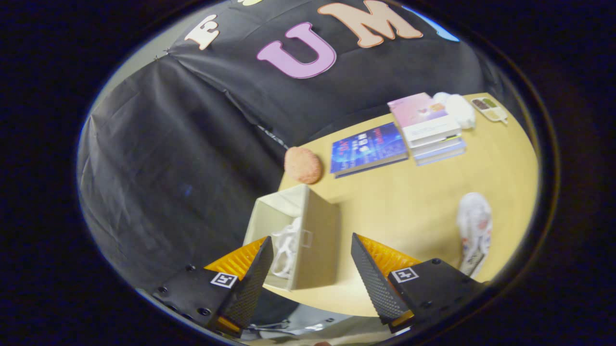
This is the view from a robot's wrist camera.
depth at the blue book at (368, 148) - 19.4 inches.
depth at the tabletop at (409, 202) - 13.6 inches.
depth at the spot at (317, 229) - 13.5 inches.
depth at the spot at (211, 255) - 20.4 inches.
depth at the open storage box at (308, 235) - 12.1 inches.
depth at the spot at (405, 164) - 16.3 inches.
